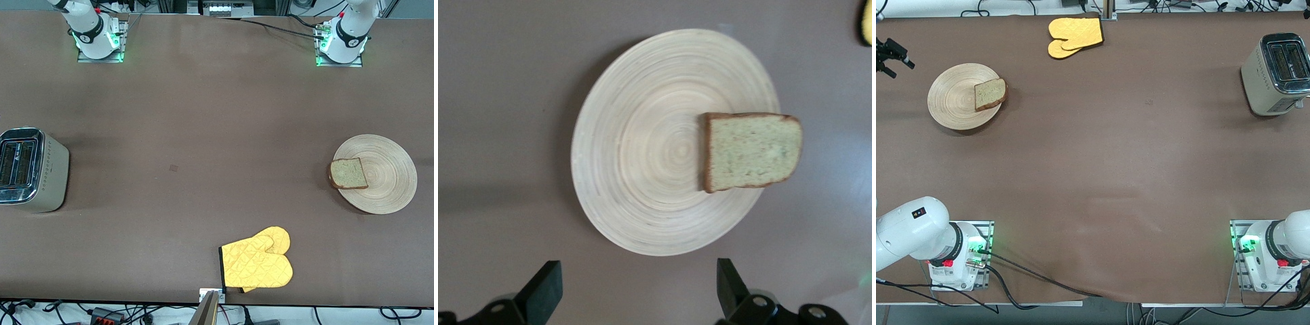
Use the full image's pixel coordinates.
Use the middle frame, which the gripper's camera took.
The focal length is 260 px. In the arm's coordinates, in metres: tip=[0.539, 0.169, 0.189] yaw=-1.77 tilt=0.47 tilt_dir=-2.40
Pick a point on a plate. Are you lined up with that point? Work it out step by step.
Plate: pixel (635, 155)
Going straight down, the gripper lands at: (594, 173)
Offset right in the image: about 0.059 m
Offset up in the image: about 0.007 m
Image right, in the arm's axes = (cos(yaw), sin(yaw)) = (cos(-1.77), sin(-1.77)) = (-0.198, -0.980)
Image up, in the arm's axes = (-sin(yaw), cos(yaw)) = (0.980, -0.198)
Move = offset right * image right + offset up * image up = 0.059 * (-0.198, -0.980) + 0.007 * (0.980, -0.198) = (-0.005, -0.059) m
New position = tip + move = (0.539, 0.169) + (-0.005, -0.059) = (0.534, 0.110) m
Distance to move = sqrt((-0.005)^2 + (-0.059)^2) = 0.059 m
Lined up (within 0.02 m)? 0.059 >= 0.02, so no
